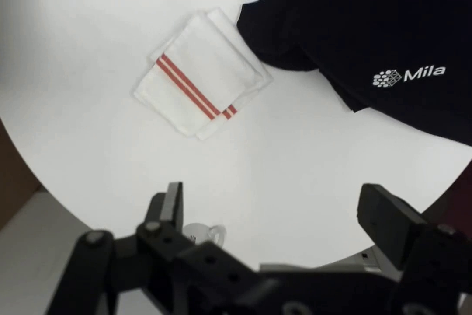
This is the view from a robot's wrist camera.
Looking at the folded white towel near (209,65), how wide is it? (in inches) 7.3 in
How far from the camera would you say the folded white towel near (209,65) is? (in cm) 50.4 cm
